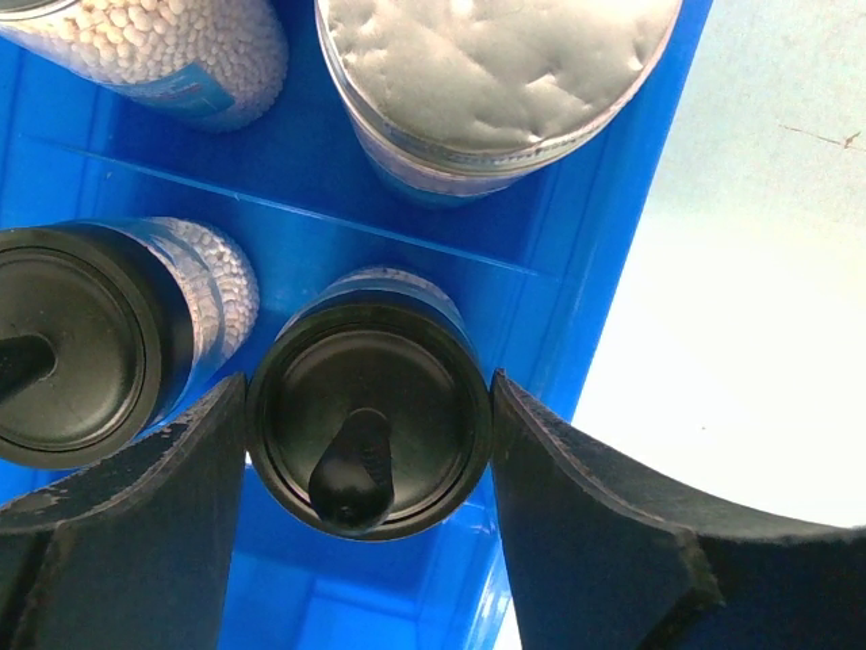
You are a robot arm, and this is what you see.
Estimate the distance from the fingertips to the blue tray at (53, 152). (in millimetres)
144 mm
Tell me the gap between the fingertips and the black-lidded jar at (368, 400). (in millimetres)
11 mm
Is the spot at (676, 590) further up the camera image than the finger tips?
no
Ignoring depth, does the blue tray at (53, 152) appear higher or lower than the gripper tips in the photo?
higher
